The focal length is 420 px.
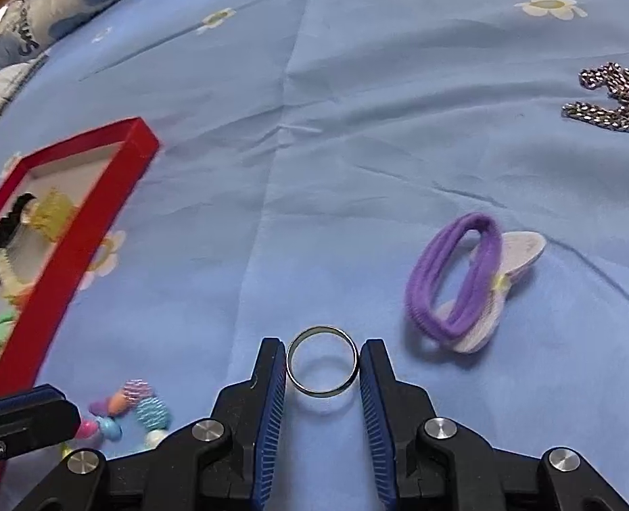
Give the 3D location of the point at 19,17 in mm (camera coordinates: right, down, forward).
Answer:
(-731, -577, 704)

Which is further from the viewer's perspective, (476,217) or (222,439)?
(476,217)

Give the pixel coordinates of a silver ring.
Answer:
[322, 370]

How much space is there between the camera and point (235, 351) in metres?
0.162

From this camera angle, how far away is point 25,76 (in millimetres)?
670

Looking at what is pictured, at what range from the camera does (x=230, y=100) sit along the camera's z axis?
0.907 feet

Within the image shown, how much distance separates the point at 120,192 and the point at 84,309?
0.084m

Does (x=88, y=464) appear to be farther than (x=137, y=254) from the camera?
No

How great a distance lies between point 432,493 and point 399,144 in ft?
0.537

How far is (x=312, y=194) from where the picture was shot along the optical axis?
7.76 inches

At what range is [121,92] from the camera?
0.379 metres

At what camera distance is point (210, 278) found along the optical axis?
18.9cm

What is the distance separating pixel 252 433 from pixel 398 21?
0.920 ft

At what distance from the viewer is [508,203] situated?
0.155 m

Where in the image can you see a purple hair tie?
(466,280)

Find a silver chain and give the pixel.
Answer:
[625, 108]

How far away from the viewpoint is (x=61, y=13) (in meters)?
0.697

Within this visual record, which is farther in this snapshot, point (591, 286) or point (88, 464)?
point (591, 286)

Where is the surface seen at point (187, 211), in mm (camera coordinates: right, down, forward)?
(-71, -24, 225)

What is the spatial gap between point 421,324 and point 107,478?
97 mm
